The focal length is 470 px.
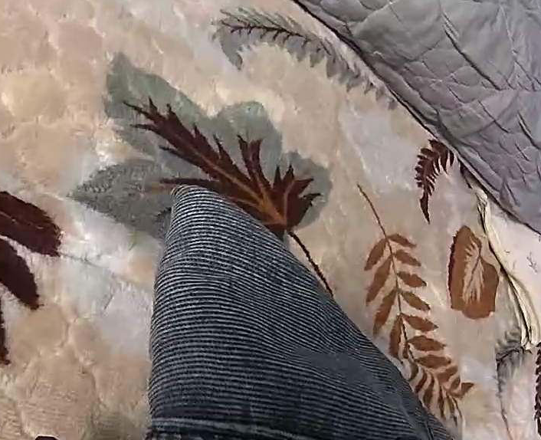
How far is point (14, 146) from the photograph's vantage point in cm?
14.5

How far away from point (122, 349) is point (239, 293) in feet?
0.16

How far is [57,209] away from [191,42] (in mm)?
146

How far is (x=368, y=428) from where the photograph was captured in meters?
0.13

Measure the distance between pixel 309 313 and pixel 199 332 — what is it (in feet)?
0.14

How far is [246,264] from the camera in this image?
13.9cm

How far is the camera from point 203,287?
12.7 cm

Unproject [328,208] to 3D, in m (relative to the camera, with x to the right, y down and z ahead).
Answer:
(0.035, -0.007, 0.282)

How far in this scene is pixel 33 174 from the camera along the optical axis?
146mm

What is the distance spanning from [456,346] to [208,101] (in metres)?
0.28

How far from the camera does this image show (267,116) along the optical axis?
0.900ft

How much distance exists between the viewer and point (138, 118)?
196mm

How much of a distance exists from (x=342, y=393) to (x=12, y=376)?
9.8cm

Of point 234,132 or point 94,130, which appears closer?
point 94,130

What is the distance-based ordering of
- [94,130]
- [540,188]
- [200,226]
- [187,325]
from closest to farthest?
[187,325]
[200,226]
[94,130]
[540,188]

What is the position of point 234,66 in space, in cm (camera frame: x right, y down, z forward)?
(-1.9, -9.3, 27.2)

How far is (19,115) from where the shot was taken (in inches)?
5.95

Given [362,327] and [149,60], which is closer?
[149,60]

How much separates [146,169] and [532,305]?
49.8 cm

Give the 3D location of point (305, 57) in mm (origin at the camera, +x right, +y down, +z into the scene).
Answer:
(28, -126, 347)

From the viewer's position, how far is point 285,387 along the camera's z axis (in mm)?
121

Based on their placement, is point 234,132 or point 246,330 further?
point 234,132

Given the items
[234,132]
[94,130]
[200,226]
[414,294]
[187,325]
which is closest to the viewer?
[187,325]
